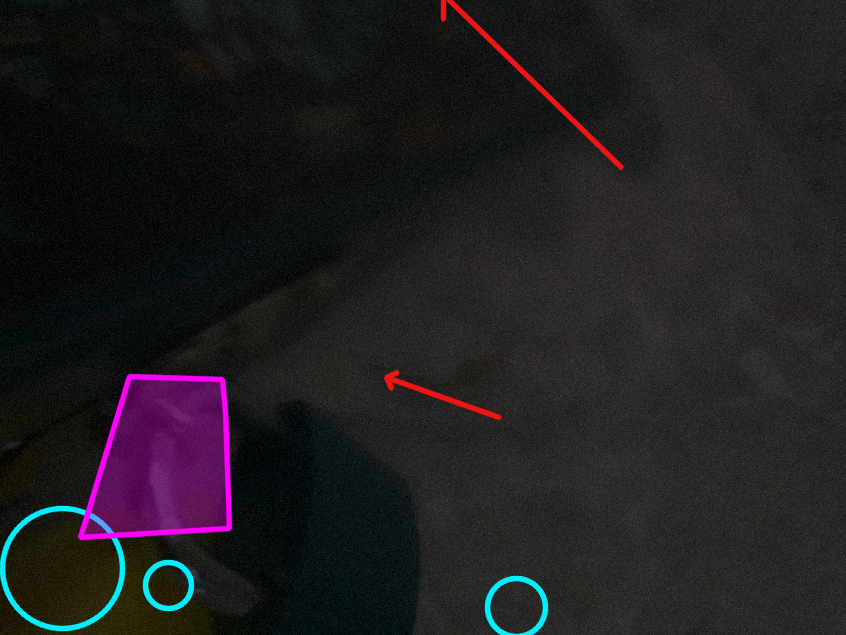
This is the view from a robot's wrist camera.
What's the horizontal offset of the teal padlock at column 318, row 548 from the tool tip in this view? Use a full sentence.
In the left-right direction, the teal padlock at column 318, row 548 is displaced from the claw by 0.9 inches to the left.

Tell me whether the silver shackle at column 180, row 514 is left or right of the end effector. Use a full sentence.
With respect to the fingers, the silver shackle at column 180, row 514 is located on the left.

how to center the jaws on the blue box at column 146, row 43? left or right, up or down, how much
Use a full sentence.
In the plane normal to the approach direction, the tool must move to align with the blue box at column 146, row 43 by 1.2 inches to the left and 2.2 inches up.

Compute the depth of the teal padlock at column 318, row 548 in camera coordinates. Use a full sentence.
The camera is separated from the teal padlock at column 318, row 548 by 3.2 inches.

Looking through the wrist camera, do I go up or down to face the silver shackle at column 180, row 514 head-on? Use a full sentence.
From the wrist cam's viewpoint, getting the tool on the silver shackle at column 180, row 514 means going up.

